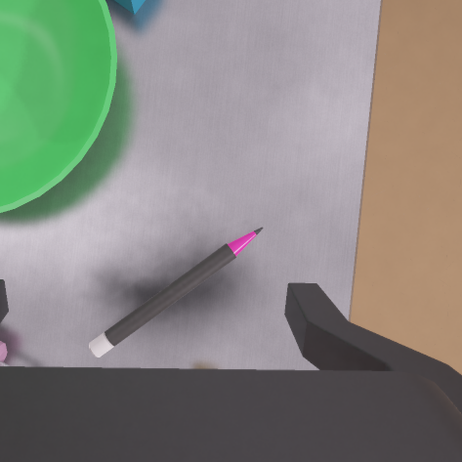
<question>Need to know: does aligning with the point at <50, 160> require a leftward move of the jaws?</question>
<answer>Yes</answer>
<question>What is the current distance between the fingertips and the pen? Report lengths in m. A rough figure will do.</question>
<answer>I'd put it at 0.09 m.</answer>
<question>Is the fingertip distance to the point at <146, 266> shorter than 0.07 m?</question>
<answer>No</answer>
